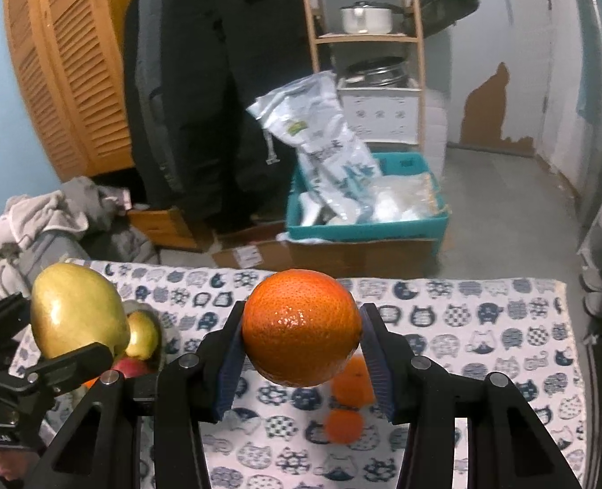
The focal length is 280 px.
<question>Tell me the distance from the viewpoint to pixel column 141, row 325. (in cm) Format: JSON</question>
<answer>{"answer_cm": 37.5}</answer>
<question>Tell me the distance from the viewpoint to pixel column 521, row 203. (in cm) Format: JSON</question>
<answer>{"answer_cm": 99.9}</answer>
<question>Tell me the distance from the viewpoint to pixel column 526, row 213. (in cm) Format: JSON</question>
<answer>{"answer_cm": 95.2}</answer>
